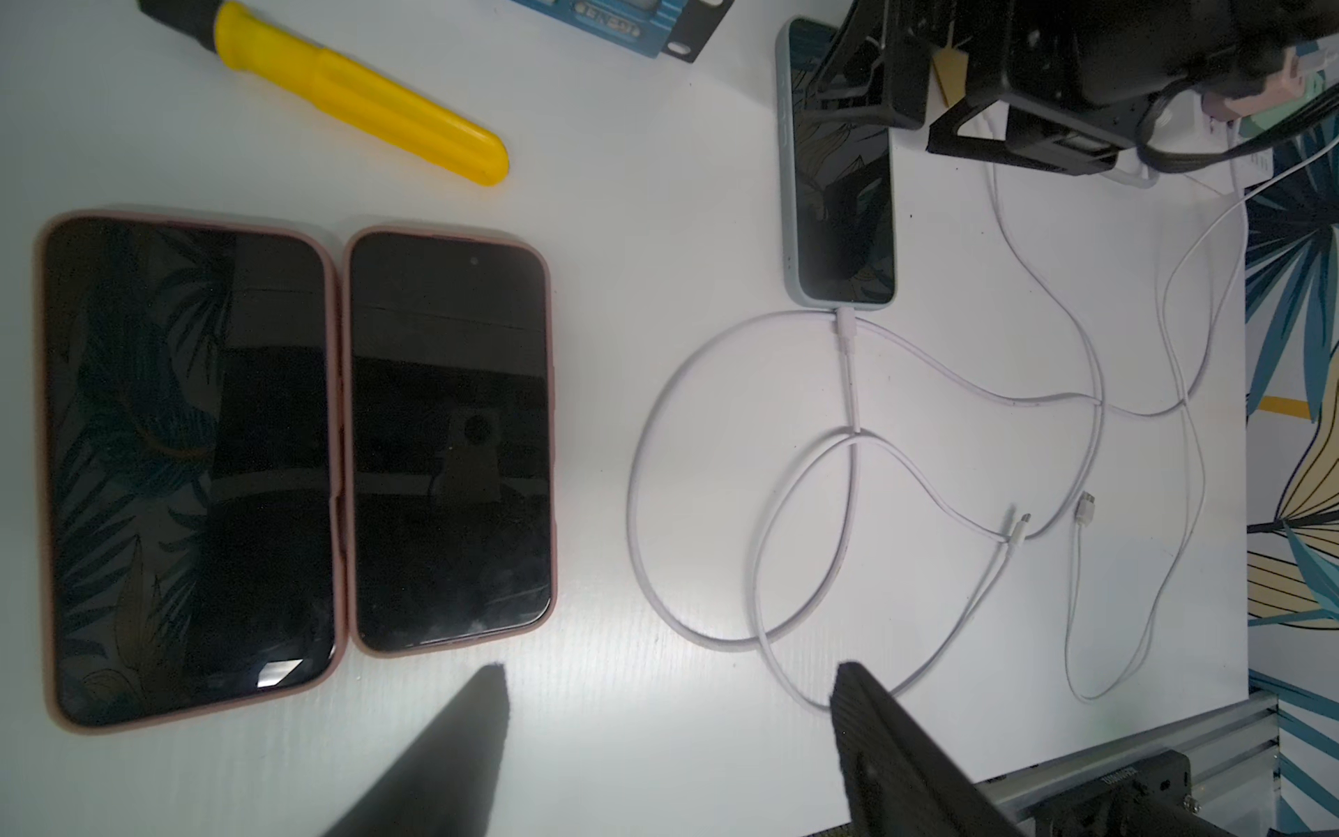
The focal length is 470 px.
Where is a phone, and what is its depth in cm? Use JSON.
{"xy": [839, 257], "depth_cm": 26.3}
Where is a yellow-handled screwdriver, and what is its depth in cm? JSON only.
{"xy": [360, 97], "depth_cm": 16.7}
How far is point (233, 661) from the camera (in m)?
0.153
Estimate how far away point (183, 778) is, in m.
0.154
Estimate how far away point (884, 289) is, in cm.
27.4
